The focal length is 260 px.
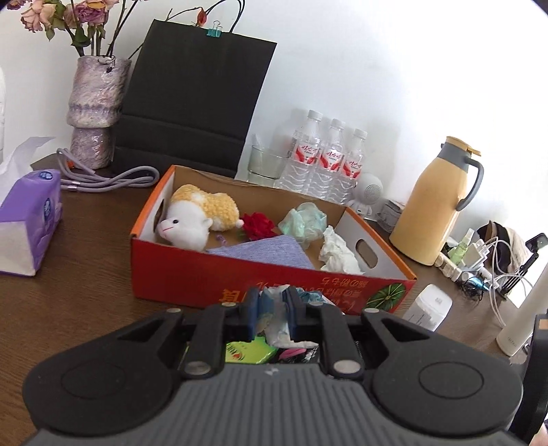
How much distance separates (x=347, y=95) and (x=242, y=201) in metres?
0.386

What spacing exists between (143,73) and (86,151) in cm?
19.8

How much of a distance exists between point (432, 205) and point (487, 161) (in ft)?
1.813

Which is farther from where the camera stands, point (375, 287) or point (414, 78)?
point (414, 78)

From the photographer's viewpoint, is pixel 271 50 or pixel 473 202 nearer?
pixel 271 50

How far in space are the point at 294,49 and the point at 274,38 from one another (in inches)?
2.08

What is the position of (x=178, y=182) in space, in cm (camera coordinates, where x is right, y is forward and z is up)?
(-15.3, 39.1, 7.7)

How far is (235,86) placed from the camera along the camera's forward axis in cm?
40.8

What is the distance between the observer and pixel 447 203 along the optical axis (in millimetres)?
483

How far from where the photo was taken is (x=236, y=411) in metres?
0.044

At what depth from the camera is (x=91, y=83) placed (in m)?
0.334

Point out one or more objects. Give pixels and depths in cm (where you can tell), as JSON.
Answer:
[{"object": "plush sheep", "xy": [195, 216], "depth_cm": 30.6}, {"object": "red cardboard box", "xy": [192, 274], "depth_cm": 21.7}, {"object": "purple tissue pack", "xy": [27, 220]}, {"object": "crumpled blue-and-white tissue", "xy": [274, 326], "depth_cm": 13.2}]

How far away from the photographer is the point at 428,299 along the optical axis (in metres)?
0.233

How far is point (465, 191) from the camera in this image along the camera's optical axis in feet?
1.533

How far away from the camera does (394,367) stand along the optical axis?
55 millimetres

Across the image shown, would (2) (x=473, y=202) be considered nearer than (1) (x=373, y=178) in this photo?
No

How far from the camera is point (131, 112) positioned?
0.393 m

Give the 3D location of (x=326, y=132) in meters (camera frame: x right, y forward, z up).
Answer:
(0.127, 0.566, 0.229)
